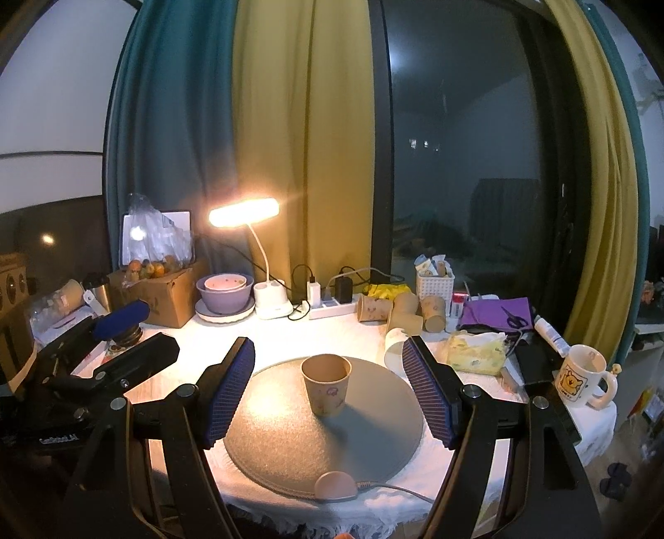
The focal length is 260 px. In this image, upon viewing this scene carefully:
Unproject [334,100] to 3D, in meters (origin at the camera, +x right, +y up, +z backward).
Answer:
(0.016, 0.425, -0.538)

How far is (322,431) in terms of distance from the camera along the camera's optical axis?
1.030 feet

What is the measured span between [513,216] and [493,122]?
1.211 ft

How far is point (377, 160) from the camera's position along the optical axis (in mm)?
673

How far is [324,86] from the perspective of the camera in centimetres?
52.4

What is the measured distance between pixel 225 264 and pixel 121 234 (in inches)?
13.92

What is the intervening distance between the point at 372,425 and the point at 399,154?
691 millimetres

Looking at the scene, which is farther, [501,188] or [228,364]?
[501,188]

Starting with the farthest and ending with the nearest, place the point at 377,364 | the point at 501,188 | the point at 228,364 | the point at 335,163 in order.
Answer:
the point at 501,188, the point at 335,163, the point at 377,364, the point at 228,364

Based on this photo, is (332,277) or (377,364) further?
(332,277)

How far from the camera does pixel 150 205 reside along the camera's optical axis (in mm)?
612

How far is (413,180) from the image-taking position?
2.337 feet

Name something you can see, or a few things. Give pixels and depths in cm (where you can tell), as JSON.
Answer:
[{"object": "purple bowl", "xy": [224, 296], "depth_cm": 61.0}, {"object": "tissue pack", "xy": [477, 353], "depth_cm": 39.5}, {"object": "mat", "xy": [291, 448], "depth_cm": 28.2}, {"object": "lit desk lamp", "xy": [245, 213], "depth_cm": 52.3}, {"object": "mug", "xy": [581, 375]}, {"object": "cardboard box", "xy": [166, 290], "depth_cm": 52.9}]

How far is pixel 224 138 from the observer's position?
55.6 centimetres

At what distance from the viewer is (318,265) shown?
0.715 m

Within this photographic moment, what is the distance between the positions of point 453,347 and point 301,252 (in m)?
0.471

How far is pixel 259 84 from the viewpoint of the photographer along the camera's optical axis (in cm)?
50.3

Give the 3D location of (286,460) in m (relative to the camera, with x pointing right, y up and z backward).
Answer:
(-0.055, -0.250, -0.262)
